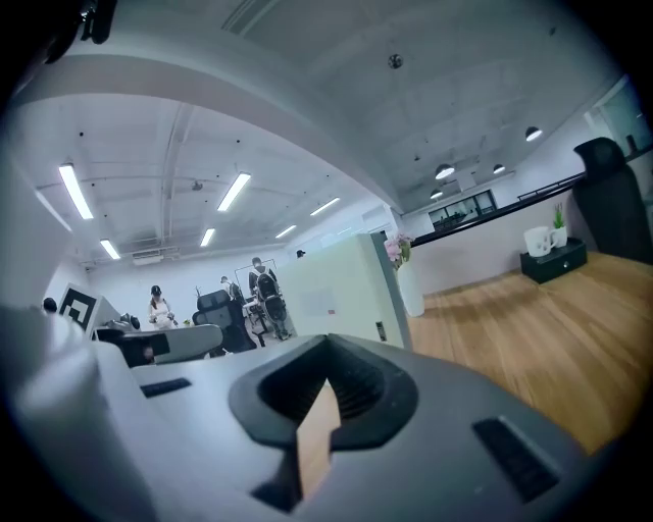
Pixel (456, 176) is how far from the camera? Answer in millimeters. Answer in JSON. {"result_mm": 4295}
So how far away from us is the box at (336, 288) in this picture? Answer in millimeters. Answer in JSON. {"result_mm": 261}
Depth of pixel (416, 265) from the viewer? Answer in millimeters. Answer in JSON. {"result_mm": 644}
